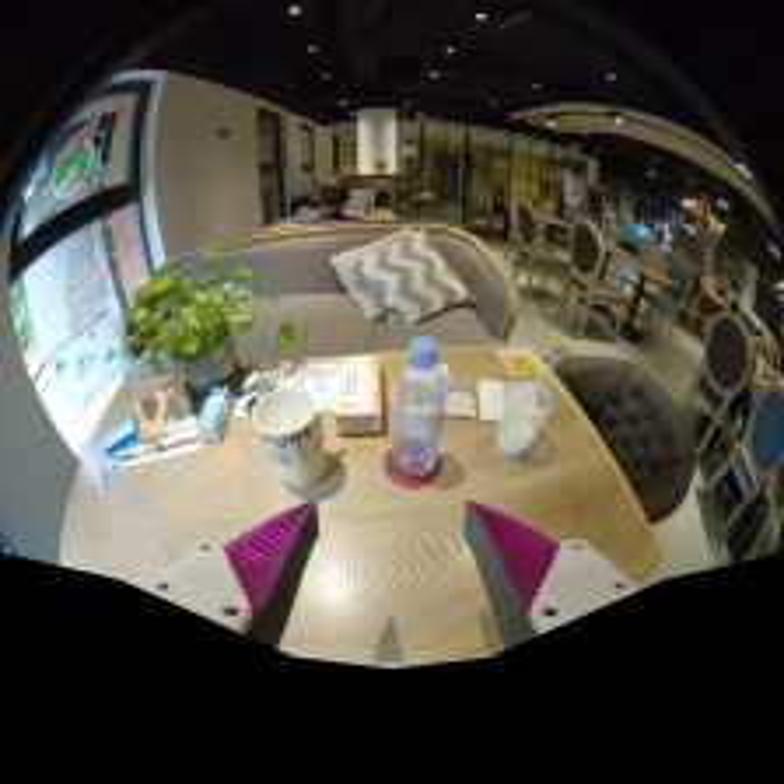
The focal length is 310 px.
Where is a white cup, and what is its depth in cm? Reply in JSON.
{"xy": [299, 449], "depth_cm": 37.3}
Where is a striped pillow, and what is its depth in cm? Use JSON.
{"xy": [344, 264], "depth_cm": 133.0}
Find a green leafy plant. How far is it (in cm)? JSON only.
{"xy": [176, 316], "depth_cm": 46.2}
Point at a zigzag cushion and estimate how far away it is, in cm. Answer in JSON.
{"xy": [411, 278], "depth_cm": 123.1}
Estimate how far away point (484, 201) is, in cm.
510.9
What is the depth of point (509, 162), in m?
4.489
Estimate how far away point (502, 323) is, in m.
1.165
